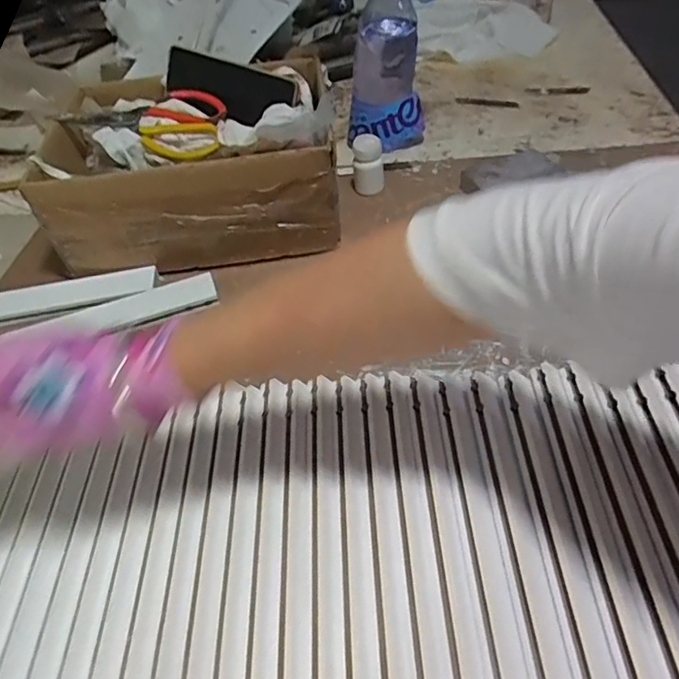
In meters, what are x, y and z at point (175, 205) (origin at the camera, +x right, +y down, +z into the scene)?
(-0.171, -0.139, 0.559)

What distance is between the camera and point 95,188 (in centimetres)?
54.1

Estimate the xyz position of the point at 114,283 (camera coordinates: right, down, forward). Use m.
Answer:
(-0.251, -0.063, 0.596)

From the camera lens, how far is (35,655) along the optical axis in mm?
326

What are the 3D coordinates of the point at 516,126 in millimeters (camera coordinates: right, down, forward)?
(259, -313, 789)

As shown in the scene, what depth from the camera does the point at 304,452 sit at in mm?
398

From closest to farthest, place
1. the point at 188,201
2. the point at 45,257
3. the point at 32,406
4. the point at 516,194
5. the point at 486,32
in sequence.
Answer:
the point at 516,194 < the point at 32,406 < the point at 188,201 < the point at 45,257 < the point at 486,32

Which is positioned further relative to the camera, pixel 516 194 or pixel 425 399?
pixel 425 399

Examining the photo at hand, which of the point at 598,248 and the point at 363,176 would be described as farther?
the point at 363,176

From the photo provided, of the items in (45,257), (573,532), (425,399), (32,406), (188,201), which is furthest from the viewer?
(45,257)

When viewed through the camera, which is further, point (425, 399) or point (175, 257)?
point (175, 257)

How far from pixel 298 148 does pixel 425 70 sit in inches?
22.44

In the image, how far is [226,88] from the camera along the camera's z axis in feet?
2.213

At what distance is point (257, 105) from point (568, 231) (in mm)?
542

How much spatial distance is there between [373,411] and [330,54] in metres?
0.870

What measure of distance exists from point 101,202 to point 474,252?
0.440 metres

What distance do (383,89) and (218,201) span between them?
1.065 feet

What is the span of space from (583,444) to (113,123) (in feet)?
2.009

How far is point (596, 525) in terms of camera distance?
35.0 centimetres

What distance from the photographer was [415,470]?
1.249 feet

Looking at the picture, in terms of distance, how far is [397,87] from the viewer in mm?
738

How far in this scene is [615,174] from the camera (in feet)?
0.758

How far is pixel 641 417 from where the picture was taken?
390mm
